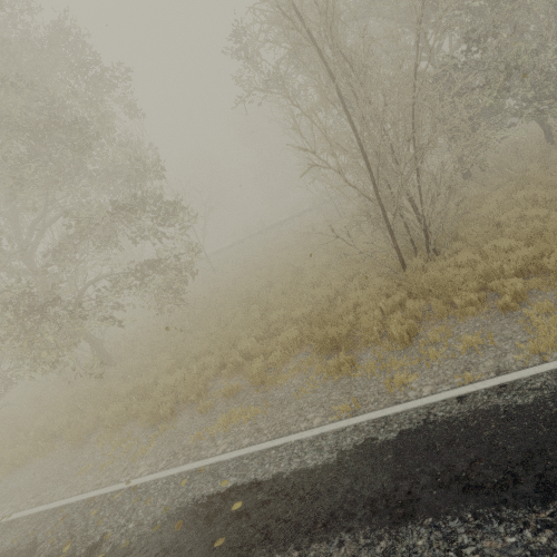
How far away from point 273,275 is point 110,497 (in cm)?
1078

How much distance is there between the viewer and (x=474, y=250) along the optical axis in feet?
30.3

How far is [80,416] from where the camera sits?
13074mm

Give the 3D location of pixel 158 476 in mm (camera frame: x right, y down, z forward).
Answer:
(-2185, 3641, 7231)

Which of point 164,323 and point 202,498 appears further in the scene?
point 164,323

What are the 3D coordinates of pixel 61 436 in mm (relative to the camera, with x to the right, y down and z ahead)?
(-6640, 4807, 12185)

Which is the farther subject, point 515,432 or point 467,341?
point 467,341

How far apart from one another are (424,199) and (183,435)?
325 inches

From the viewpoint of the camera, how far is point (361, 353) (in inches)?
307

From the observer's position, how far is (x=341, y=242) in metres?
17.2

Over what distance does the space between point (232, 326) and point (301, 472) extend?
321 inches

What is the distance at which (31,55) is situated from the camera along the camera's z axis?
41.0 ft

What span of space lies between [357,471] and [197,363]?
7.99 meters

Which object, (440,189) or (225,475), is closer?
(225,475)

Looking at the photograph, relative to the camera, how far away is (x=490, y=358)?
18.8 feet

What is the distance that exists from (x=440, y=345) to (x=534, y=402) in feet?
7.51

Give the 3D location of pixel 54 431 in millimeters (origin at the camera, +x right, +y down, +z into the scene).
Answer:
(-6959, 4721, 12331)

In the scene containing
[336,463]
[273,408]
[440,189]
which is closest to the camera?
[336,463]

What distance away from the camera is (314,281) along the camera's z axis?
13.5m

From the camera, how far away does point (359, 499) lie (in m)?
4.49

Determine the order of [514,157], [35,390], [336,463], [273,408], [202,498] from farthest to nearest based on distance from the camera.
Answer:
[35,390], [514,157], [273,408], [202,498], [336,463]

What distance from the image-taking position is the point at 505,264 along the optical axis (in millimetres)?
7814
